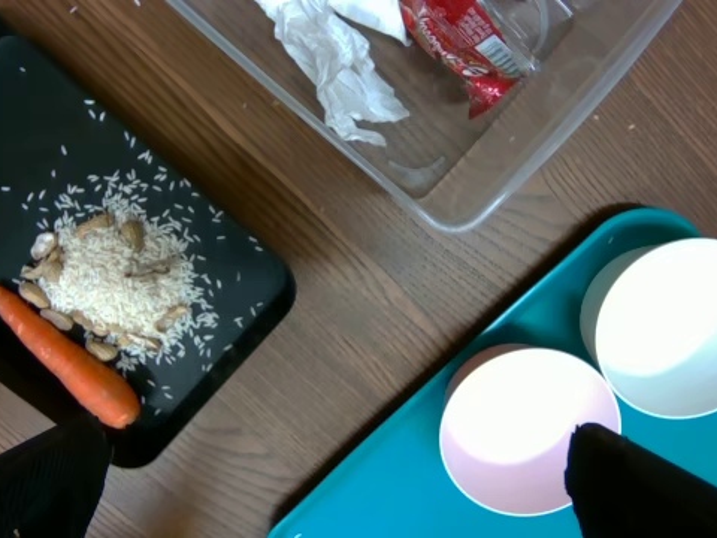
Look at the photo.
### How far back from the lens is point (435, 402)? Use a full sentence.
The camera is separated from point (435, 402) by 36.1 cm.

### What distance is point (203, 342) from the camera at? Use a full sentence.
From the lens, point (203, 342) is about 34.5 cm away.

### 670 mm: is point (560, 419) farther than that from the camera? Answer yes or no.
No.

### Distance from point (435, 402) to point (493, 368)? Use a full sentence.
Between point (493, 368) and point (435, 402), the distance is 5.5 cm.

